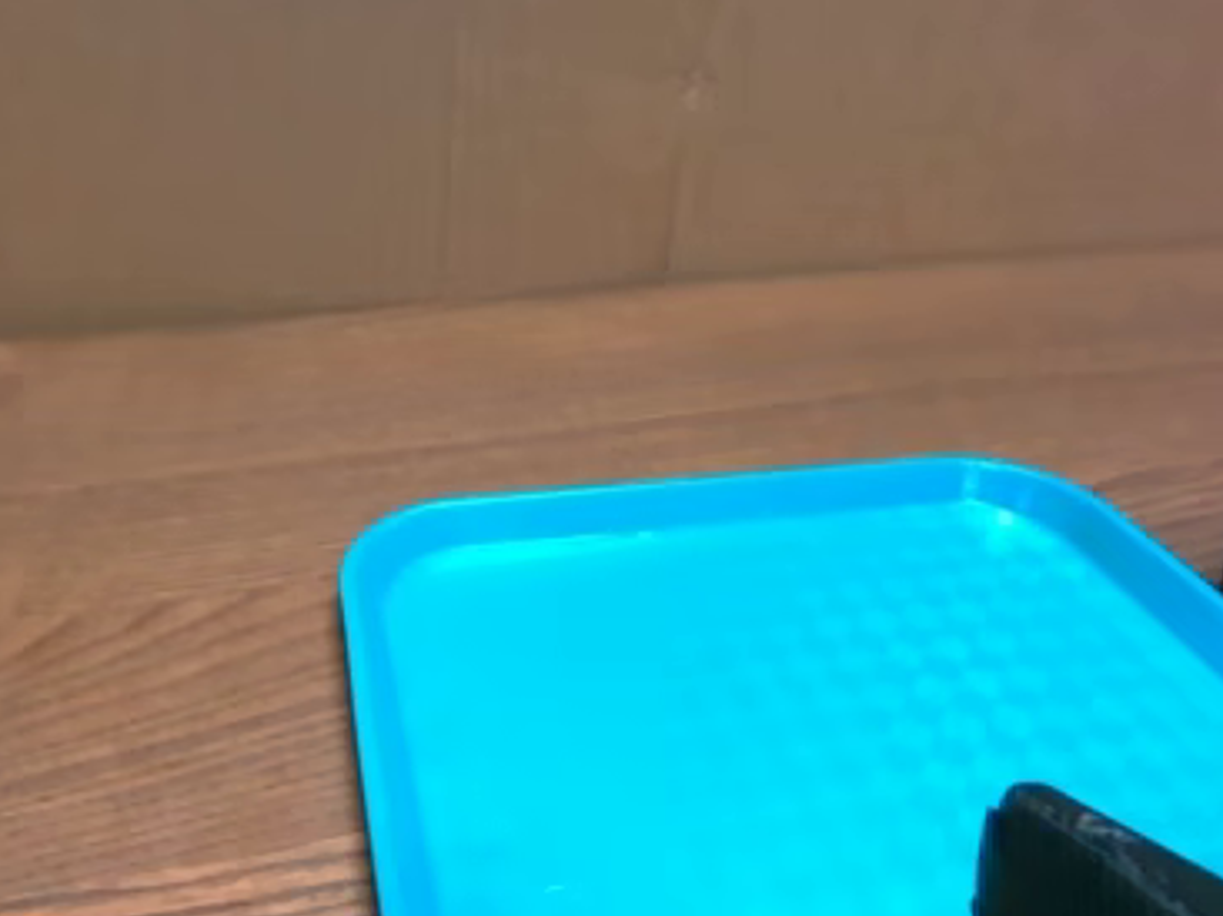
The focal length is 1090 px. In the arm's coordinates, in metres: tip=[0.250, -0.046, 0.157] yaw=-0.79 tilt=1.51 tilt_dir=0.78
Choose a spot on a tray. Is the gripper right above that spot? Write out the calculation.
Tray: at (723, 683)
Spot straight below the gripper: below the picture
Gap right in the picture ≈ 0.093 m
Gap up in the picture ≈ 0.205 m
Picture right, in the arm's axes = (cos(yaw), sin(yaw)) = (cos(-0.79), sin(-0.79)) = (0.704, -0.710)
Picture up, in the arm's axes = (-sin(yaw), cos(yaw)) = (0.710, 0.704)
Move = gap right × picture right + gap up × picture up = 0.093 × (0.704, -0.710) + 0.205 × (0.710, 0.704) = (0.211, 0.078) m
New position = tip + move = (0.250, -0.046) + (0.211, 0.078) = (0.461, 0.032) m
Length of the move = √(0.211² + 0.078²) = 0.225 m
Lined up (within 0.02 m)? 0.225 ≥ 0.02, so no
